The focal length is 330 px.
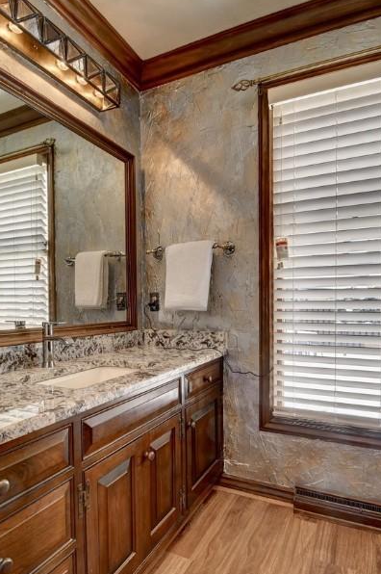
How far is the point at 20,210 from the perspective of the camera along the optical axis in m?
1.55

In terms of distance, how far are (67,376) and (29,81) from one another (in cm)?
130

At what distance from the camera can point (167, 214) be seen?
219 centimetres

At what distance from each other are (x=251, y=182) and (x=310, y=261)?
57 centimetres

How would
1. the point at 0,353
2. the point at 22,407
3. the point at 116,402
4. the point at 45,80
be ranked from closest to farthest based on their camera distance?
the point at 22,407, the point at 116,402, the point at 0,353, the point at 45,80

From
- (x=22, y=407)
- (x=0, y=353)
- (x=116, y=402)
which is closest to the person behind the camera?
(x=22, y=407)

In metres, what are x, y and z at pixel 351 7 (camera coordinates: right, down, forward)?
(0.81, -1.38, 1.72)

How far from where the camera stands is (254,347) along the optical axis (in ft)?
6.24

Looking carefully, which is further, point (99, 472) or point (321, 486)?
point (321, 486)

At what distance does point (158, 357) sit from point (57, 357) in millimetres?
490

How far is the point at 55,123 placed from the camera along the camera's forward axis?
1703 millimetres

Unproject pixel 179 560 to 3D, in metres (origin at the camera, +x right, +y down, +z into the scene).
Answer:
(-0.05, 1.21, 1.38)

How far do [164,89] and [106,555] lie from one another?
2463 mm

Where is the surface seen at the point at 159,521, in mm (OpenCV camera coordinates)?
(-133, 1004, 1358)

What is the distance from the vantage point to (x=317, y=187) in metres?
1.77

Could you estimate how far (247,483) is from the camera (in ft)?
6.16

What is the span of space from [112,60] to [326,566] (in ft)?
9.28

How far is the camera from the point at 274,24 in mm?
1892

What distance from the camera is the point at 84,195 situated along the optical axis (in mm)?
1869

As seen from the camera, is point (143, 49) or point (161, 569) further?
point (143, 49)

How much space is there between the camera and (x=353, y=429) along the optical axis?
1.65m

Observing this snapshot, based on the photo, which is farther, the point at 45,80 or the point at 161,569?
the point at 45,80

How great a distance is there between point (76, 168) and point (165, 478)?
5.20 ft
